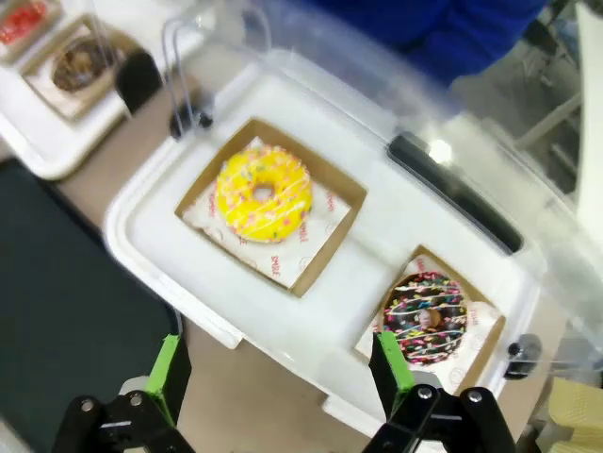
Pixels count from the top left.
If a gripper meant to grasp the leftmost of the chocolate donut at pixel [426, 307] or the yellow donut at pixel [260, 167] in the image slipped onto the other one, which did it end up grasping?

the chocolate donut

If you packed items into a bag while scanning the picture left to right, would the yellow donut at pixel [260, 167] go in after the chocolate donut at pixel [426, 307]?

no

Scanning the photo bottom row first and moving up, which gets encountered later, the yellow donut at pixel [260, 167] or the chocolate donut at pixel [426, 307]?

the yellow donut

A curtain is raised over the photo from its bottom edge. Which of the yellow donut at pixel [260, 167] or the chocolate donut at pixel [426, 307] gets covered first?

the chocolate donut

